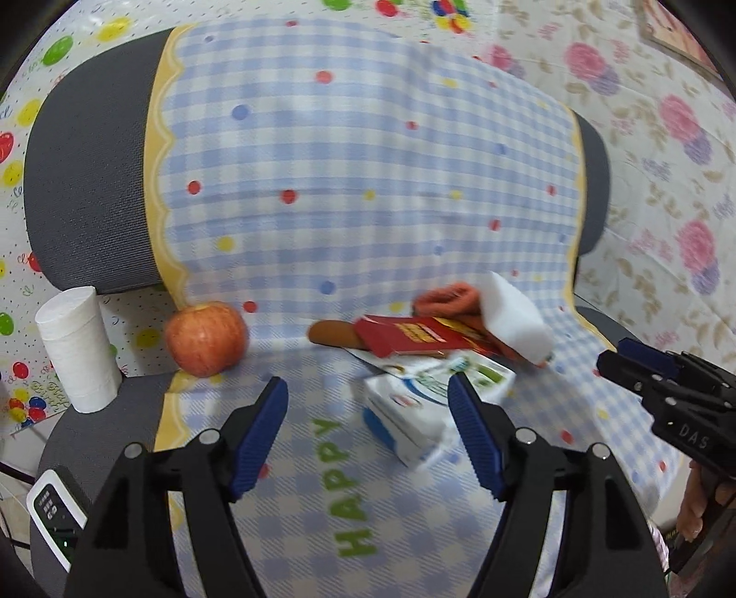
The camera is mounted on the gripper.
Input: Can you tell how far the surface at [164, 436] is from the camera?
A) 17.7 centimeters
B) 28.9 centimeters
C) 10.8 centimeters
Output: A
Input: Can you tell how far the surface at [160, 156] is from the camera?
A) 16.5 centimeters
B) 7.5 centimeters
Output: A
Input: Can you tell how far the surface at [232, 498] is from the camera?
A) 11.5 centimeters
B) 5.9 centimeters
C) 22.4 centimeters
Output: B
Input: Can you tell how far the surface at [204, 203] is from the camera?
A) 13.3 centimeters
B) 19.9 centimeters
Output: B
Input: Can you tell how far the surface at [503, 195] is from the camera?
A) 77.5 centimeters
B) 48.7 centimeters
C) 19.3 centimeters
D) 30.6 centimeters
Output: D
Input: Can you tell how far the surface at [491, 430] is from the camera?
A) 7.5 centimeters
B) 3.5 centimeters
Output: A
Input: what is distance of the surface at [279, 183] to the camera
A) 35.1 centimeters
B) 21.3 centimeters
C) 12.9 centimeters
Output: B
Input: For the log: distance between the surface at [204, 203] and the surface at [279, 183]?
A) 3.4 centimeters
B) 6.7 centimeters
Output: B
